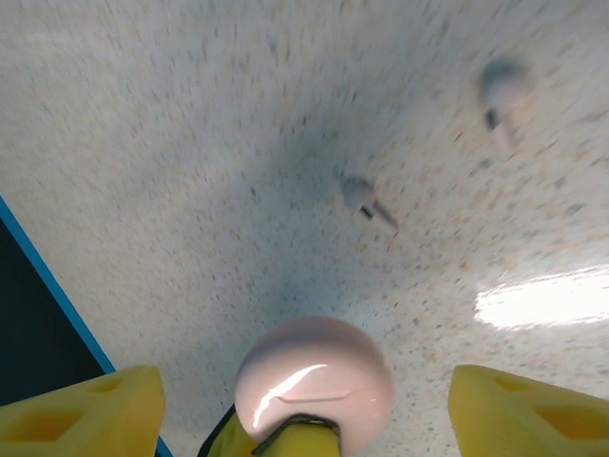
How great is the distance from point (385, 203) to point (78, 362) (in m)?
0.55

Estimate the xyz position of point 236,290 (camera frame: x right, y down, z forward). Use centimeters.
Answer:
(-5.2, 4.8, 30.7)

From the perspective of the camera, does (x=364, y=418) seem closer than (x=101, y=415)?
No

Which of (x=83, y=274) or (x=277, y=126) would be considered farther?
(x=83, y=274)

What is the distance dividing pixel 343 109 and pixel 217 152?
0.10 metres

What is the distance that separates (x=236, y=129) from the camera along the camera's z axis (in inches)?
9.52

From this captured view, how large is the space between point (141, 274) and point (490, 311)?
0.31 metres

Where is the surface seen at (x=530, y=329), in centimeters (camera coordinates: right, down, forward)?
(10.8, 4.9, 19.2)

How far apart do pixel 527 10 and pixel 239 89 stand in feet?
0.47

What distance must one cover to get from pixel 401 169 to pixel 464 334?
0.09m

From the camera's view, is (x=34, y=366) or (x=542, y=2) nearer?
(x=542, y=2)

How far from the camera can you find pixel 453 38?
16.1cm

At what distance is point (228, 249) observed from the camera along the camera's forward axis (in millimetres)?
292

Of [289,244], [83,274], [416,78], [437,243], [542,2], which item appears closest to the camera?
[542,2]

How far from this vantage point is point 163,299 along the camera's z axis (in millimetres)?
375

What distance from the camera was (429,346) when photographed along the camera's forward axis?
0.748ft

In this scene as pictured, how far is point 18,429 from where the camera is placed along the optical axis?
67mm

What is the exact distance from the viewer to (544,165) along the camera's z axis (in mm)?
161

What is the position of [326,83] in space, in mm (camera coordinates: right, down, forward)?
(11, -71, 198)

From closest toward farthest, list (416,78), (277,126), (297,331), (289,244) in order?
(297,331)
(416,78)
(277,126)
(289,244)

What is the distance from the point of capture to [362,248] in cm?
22.6

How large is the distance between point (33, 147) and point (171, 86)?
231mm

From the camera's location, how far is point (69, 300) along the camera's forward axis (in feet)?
1.68
